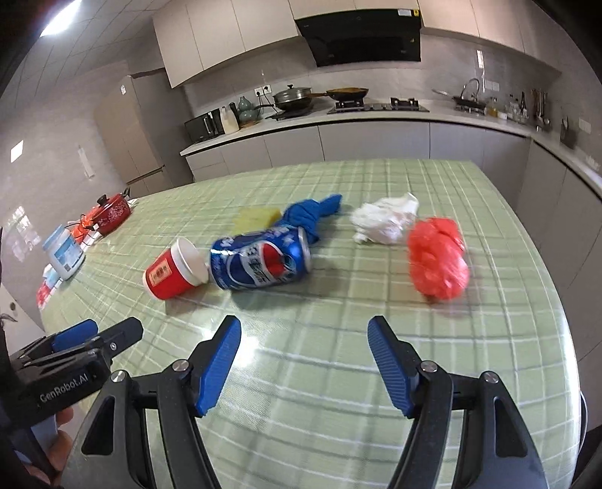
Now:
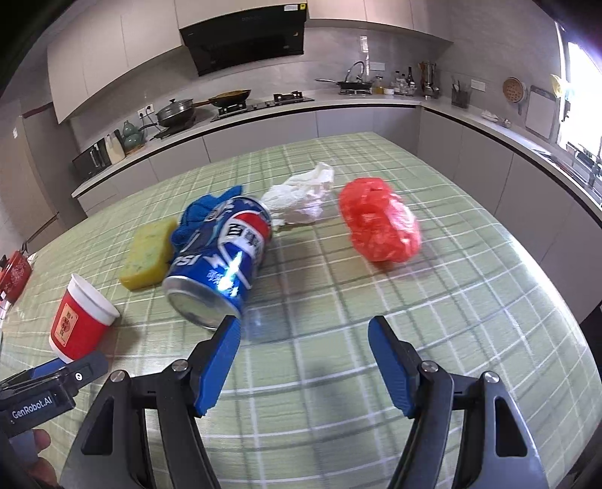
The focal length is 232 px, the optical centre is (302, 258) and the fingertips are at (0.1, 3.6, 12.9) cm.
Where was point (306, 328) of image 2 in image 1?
[352, 327]
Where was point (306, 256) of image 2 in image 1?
[374, 271]
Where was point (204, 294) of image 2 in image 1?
[280, 283]
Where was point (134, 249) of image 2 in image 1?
[238, 225]
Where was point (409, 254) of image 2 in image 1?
[449, 295]
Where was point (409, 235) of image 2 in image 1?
[453, 279]
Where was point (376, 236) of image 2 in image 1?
[427, 273]
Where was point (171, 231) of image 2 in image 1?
[273, 220]
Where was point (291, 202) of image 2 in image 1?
[375, 223]
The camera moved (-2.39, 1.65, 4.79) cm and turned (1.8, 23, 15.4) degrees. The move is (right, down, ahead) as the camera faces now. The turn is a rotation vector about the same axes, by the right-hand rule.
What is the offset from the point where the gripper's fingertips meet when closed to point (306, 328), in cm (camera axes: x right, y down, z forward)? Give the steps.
Same point in image 1: (352, 327)
Lens distortion: too large to triangulate
Estimated depth ≈ 16.3 cm
Right of the camera = (x - centre x) × depth / focal length = (306 - 302) × 16.3 / 232 = 0.3 cm
Down from the camera = (y - centre y) × depth / focal length = (328 - 258) × 16.3 / 232 = 4.9 cm
From the fingertips = (right, down, depth) - fingertips = (0.3, 4.9, 16.3) - (0.1, 3.6, 12.9) = (0.2, 1.3, 3.4) cm
Between the fingers? no
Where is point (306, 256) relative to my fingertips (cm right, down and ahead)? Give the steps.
Same point in image 1: (374, 271)
Lens distortion: too large to triangulate
Estimated depth ≈ 21.4 cm
Right of the camera = (x - centre x) × depth / focal length = (306 - 302) × 21.4 / 232 = 0.4 cm
Down from the camera = (y - centre y) × depth / focal length = (256 - 258) × 21.4 / 232 = -0.2 cm
From the fingertips = (right, down, depth) - fingertips = (0.4, -0.2, 21.4) - (0.1, 3.6, 12.9) = (0.3, -3.8, 8.5) cm
Between the fingers? no
